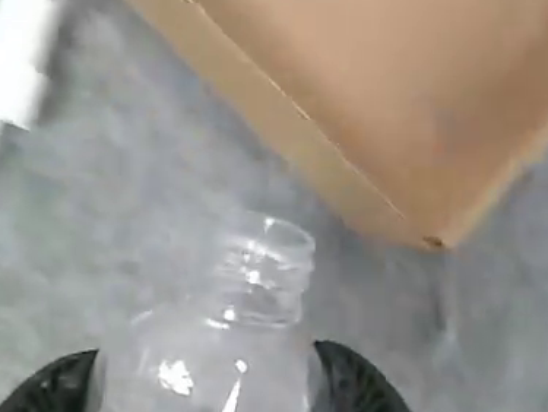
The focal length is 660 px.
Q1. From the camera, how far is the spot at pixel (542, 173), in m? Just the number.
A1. 0.250

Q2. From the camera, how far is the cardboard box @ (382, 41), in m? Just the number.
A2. 0.247

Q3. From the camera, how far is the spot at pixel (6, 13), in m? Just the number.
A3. 0.200

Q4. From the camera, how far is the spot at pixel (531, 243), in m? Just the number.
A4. 0.249

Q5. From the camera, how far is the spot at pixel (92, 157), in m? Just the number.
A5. 0.212

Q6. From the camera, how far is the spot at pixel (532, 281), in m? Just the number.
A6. 0.249

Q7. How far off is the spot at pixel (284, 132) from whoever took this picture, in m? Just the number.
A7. 0.206

